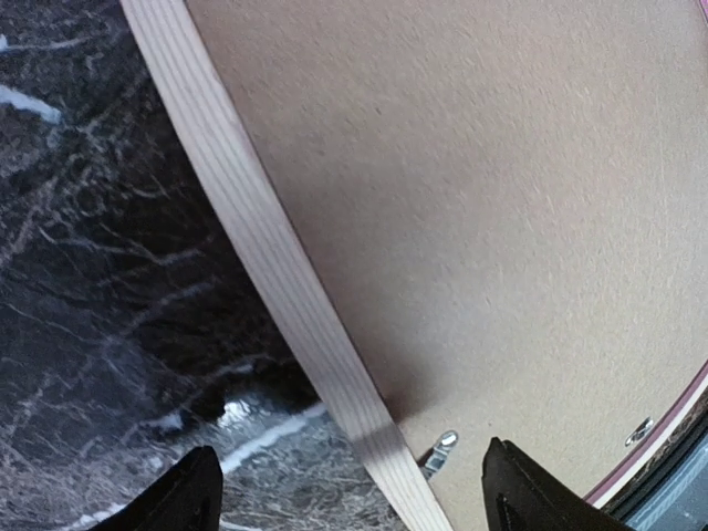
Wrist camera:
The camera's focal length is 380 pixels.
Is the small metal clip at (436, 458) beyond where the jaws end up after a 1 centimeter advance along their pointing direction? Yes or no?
yes
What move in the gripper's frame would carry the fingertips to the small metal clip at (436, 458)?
right 3.1 centimeters, down 2.7 centimeters, forward 2.2 centimeters
